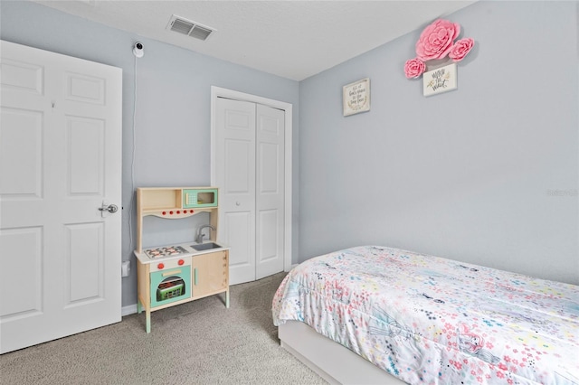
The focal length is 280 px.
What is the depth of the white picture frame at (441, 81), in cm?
222.9
